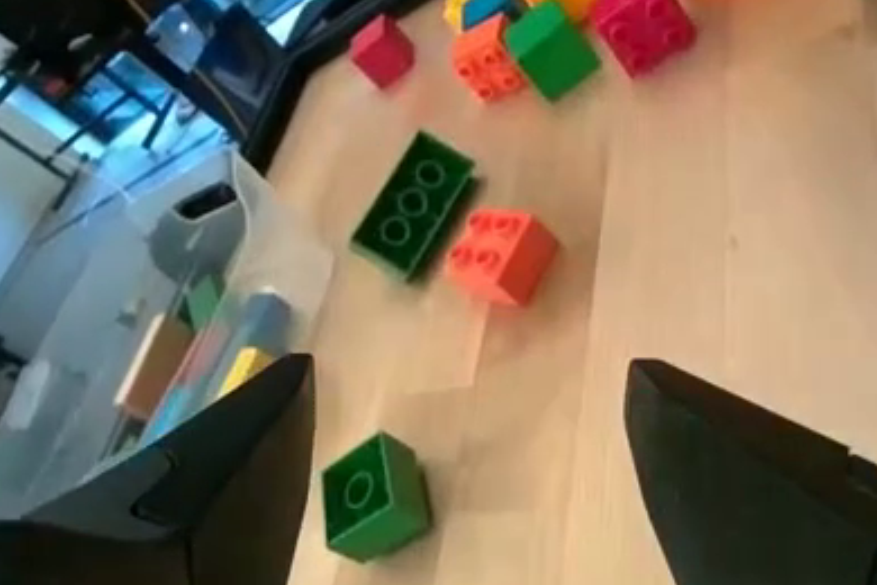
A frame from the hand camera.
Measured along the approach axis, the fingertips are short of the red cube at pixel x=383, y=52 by 39 centimeters.
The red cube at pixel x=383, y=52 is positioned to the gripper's left.
